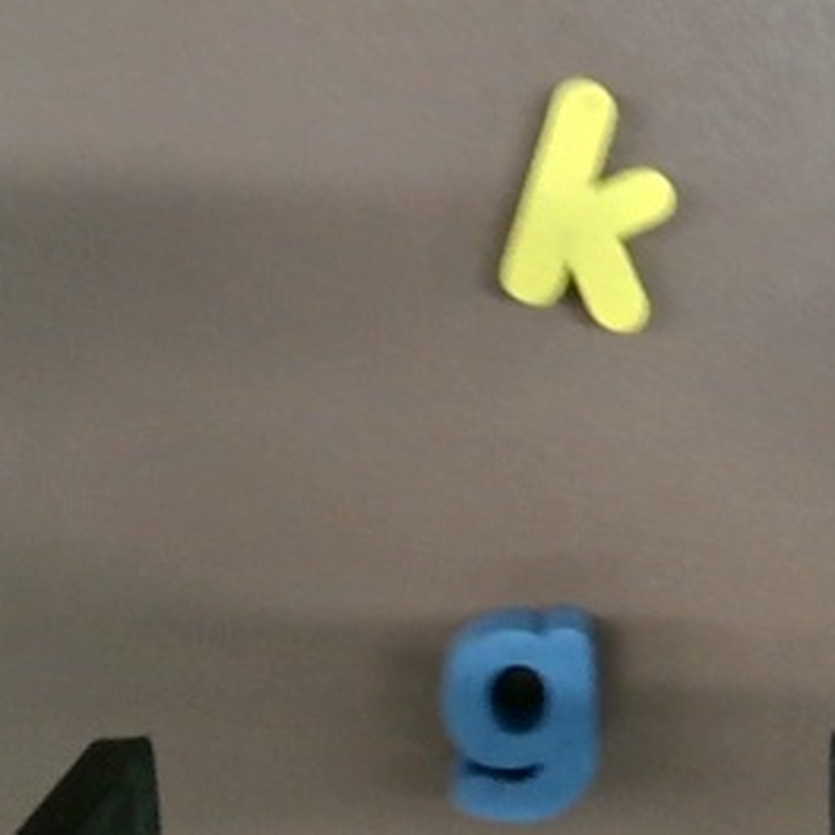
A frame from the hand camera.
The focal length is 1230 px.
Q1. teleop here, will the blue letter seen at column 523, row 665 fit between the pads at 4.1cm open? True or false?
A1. true

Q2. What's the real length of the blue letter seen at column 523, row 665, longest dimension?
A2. 3.4cm, roughly.

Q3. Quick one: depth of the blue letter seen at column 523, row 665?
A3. The camera is 19.7cm from the blue letter seen at column 523, row 665.

